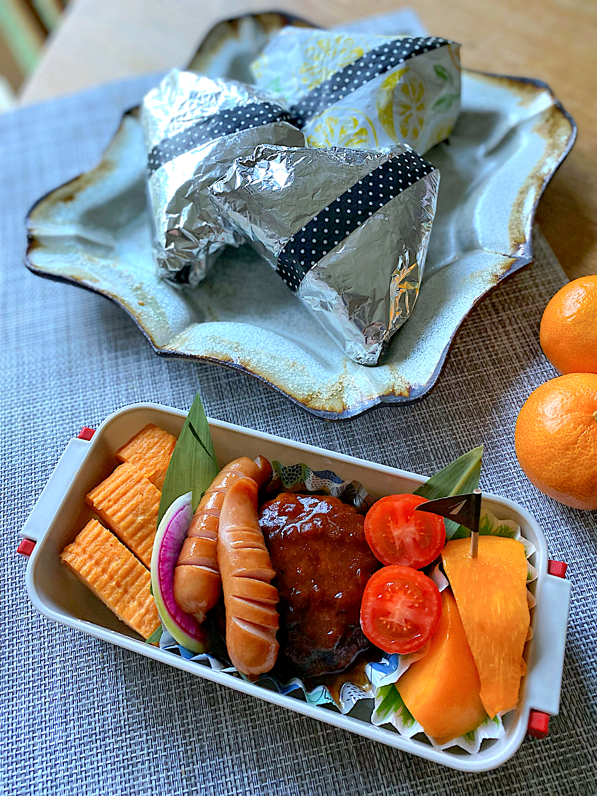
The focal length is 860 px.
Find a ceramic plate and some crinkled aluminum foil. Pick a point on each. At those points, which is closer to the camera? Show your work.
Ceramic plate: at (281, 326), depth ≈ 38.2 cm
Crinkled aluminum foil: at (354, 261), depth ≈ 33.7 cm
Compare the depths: 33.7 < 38.2
Closer to the camera: crinkled aluminum foil
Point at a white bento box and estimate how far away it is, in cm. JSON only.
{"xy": [235, 443], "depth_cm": 31.6}
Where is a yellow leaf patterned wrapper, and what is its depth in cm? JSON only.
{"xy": [364, 86], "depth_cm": 37.7}
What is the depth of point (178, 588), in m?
0.285
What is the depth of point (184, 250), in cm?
37.1
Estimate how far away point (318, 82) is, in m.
0.394
